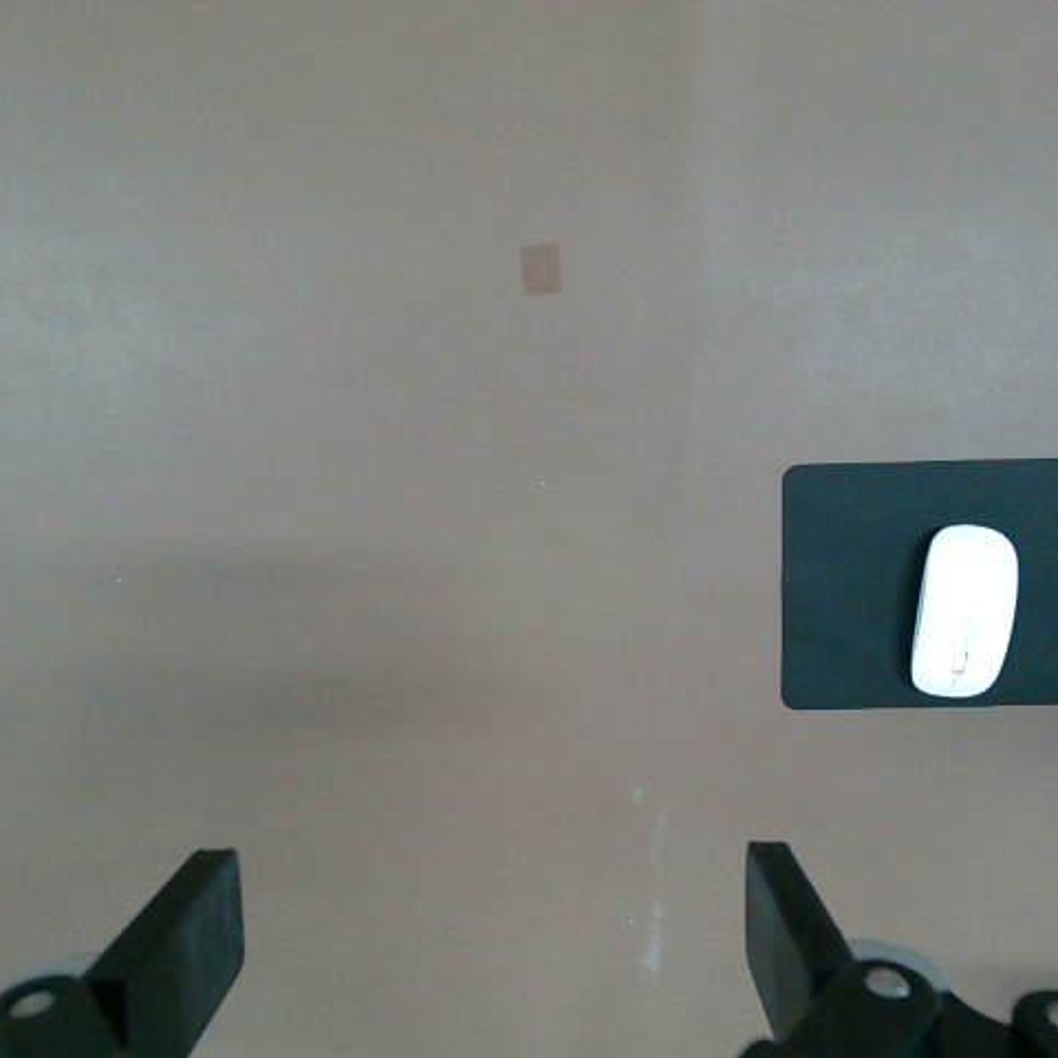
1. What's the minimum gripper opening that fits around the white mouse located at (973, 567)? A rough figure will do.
6cm.
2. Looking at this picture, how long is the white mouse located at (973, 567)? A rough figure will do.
11cm.
